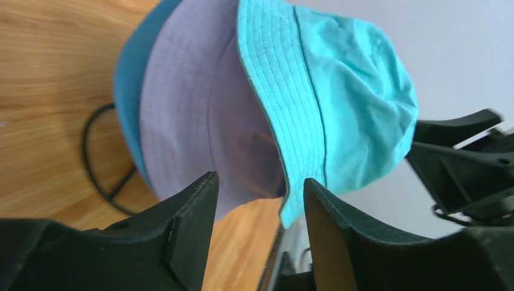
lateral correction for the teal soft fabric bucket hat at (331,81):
right 5.1 cm
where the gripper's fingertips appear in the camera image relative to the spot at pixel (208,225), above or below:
above
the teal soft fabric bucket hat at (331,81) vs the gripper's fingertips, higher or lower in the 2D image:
higher
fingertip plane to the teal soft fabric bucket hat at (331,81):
8.3 cm
